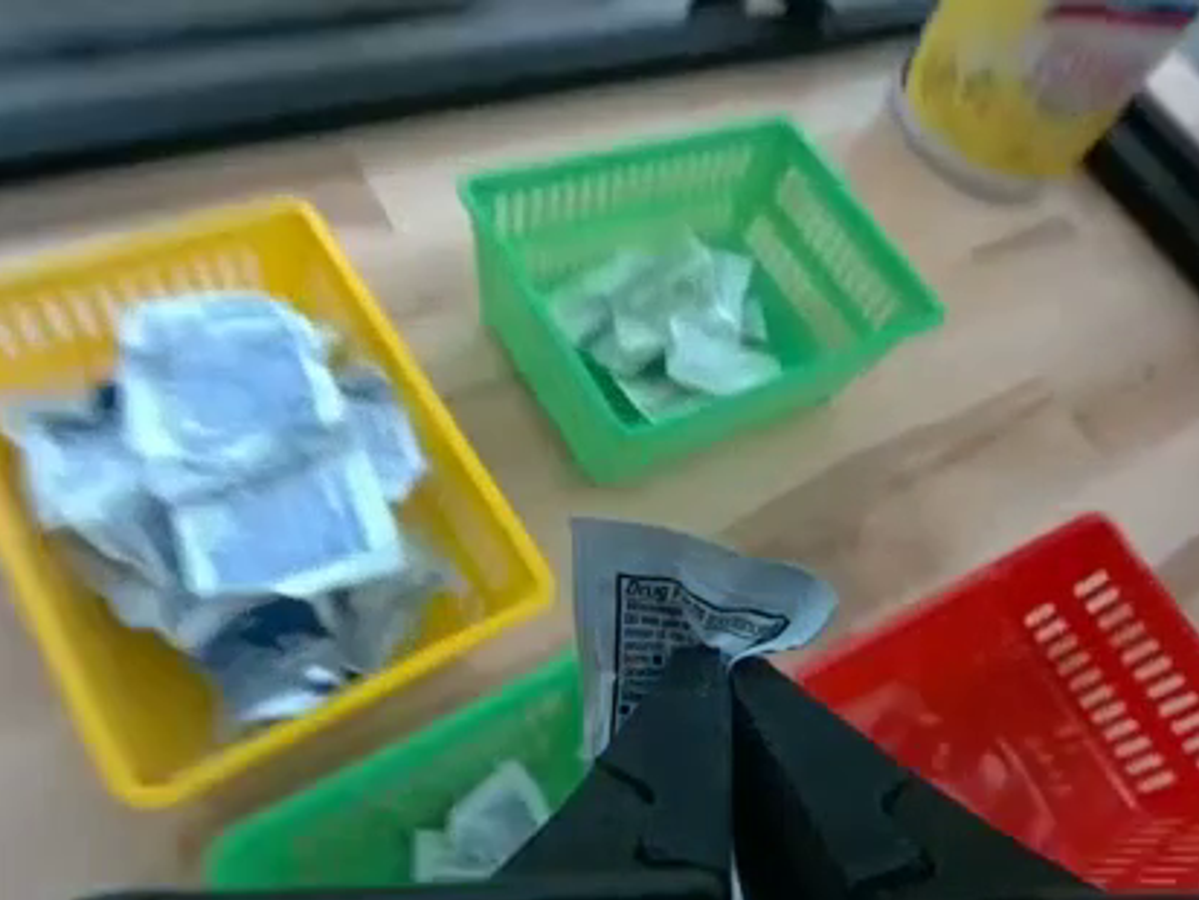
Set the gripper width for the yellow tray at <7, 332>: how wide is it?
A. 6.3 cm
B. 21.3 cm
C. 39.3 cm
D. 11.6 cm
D. 11.6 cm
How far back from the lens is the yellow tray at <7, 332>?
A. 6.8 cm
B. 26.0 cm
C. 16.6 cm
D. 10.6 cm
B. 26.0 cm
